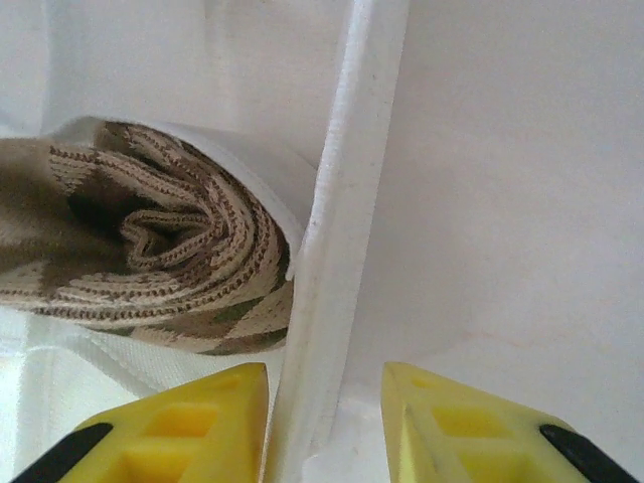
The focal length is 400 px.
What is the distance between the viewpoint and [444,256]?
16.7cm

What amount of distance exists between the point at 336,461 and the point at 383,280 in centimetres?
9.3

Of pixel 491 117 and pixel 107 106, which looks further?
pixel 107 106

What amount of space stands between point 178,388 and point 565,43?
0.173 meters

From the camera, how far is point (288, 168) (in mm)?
175

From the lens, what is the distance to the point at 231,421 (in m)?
0.066

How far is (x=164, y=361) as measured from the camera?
202mm

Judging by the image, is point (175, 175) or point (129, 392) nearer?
point (175, 175)

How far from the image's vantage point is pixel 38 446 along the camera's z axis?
0.237 metres

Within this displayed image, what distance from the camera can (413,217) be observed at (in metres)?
0.168

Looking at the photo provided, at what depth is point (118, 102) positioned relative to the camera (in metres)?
0.195

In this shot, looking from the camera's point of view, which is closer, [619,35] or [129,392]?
[619,35]

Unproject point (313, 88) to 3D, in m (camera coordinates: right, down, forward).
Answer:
(-0.003, -0.067, 0.171)

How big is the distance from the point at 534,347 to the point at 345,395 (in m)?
0.085

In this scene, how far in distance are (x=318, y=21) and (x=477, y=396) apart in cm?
15.8

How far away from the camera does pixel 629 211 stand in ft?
0.488

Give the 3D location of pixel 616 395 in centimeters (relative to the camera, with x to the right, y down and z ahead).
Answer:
(11.9, 6.2, 15.7)
